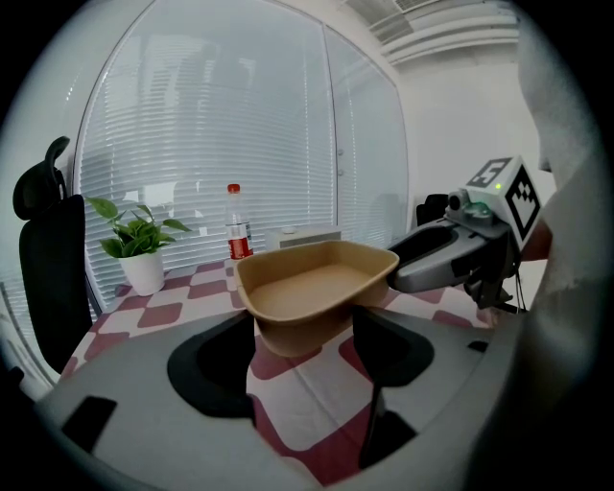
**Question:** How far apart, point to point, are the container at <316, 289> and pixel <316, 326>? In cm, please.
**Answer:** 4.8

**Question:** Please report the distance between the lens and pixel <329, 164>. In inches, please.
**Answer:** 26.3

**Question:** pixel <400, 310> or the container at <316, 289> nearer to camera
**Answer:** container at <316, 289>

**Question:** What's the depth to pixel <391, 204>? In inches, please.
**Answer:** 43.6

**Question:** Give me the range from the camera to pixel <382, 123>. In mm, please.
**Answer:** 883

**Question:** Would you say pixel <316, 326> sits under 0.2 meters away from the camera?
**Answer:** Yes

